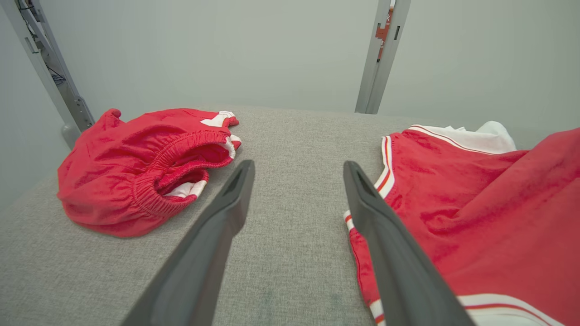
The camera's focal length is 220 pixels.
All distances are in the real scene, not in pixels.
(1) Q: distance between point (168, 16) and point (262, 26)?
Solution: approximately 26 cm
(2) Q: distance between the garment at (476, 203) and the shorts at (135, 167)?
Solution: approximately 31 cm
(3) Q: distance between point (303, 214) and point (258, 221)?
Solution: approximately 4 cm
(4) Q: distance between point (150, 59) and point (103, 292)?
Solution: approximately 70 cm
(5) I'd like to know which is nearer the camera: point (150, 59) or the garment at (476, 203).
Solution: the garment at (476, 203)
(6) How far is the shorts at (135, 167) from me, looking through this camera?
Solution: approximately 20 cm
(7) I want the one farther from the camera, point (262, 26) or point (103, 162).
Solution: point (262, 26)
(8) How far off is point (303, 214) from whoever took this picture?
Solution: approximately 21 cm
